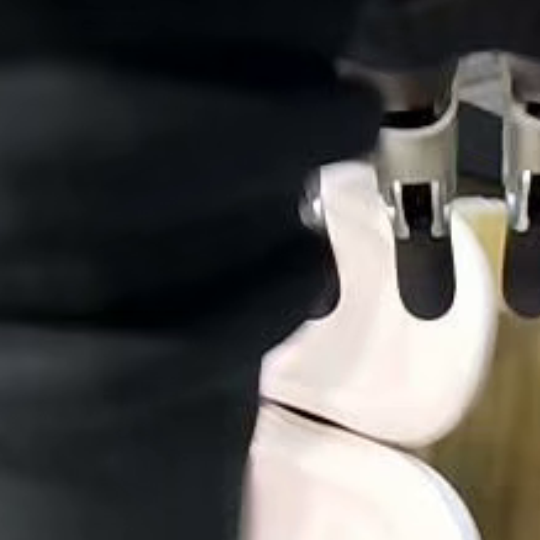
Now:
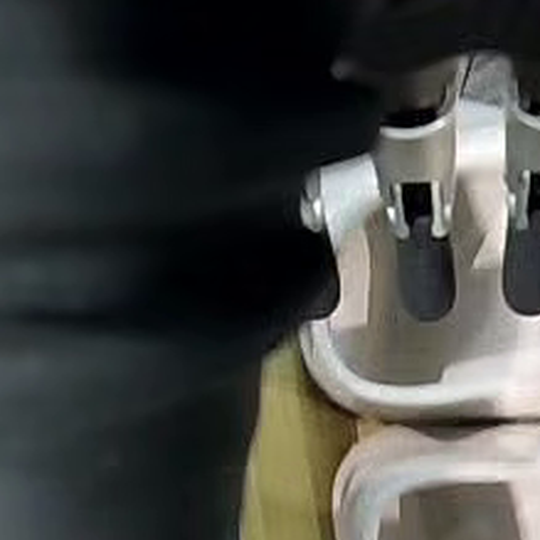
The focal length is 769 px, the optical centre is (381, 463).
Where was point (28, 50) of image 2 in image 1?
on the gripper
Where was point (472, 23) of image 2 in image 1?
on the gripper
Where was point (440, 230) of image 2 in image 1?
on the gripper
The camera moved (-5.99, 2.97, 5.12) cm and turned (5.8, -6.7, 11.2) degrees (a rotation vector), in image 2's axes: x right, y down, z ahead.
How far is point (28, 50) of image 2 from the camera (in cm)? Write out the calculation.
Match in image 1: it moves with the camera, so can't triangulate
Depth by eye: about 3.9 cm
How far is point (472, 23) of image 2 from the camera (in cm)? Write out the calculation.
Match in image 1: it moves with the camera, so can't triangulate
Depth by eye: about 6.7 cm
